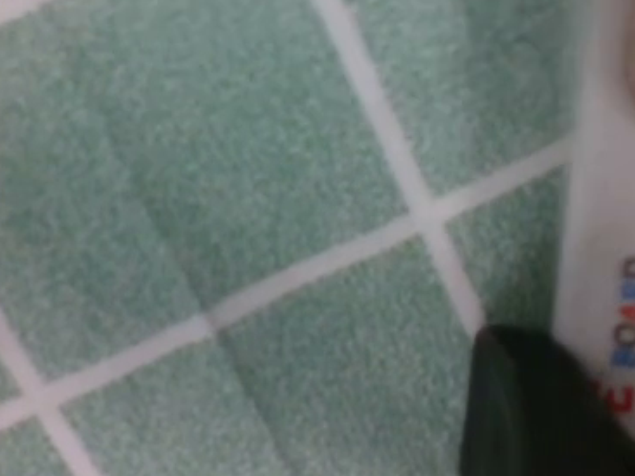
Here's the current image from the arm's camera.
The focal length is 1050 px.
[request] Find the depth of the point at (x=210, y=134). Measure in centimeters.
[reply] 10.4 centimeters
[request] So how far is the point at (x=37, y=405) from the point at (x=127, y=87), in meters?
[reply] 0.036 meters
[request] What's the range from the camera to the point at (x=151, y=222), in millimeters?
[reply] 106 millimeters
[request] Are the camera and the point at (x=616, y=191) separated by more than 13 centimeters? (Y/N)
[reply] N
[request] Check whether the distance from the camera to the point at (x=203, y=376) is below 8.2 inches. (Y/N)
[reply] Y
